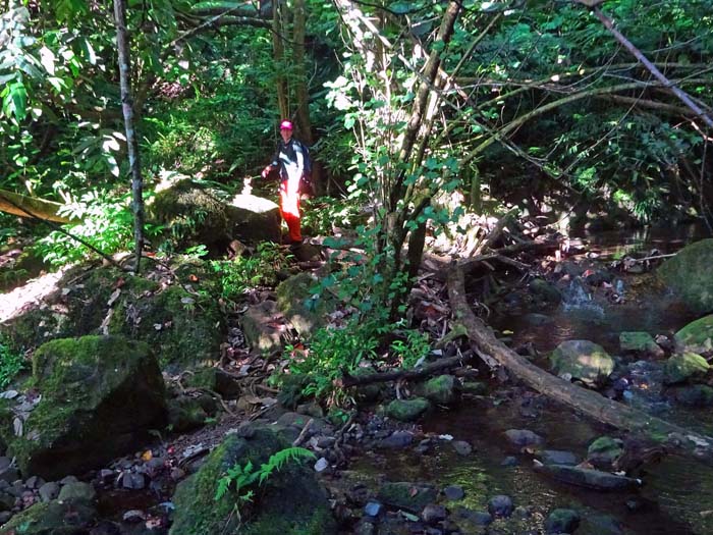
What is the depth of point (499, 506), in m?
3.900
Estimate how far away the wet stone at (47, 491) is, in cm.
437.5
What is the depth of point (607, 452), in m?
4.422
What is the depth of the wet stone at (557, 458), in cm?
450.4
